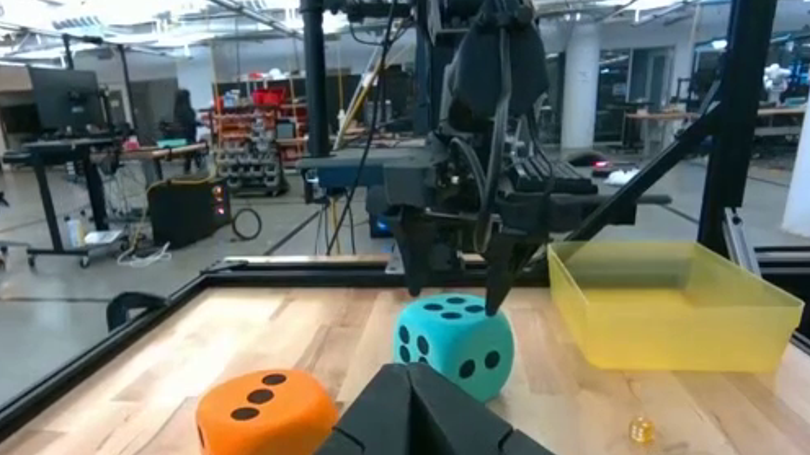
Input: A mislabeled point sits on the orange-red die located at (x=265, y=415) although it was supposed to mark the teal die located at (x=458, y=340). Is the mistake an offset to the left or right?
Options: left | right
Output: left
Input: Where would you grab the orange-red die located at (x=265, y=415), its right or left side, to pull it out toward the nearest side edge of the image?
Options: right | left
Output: left
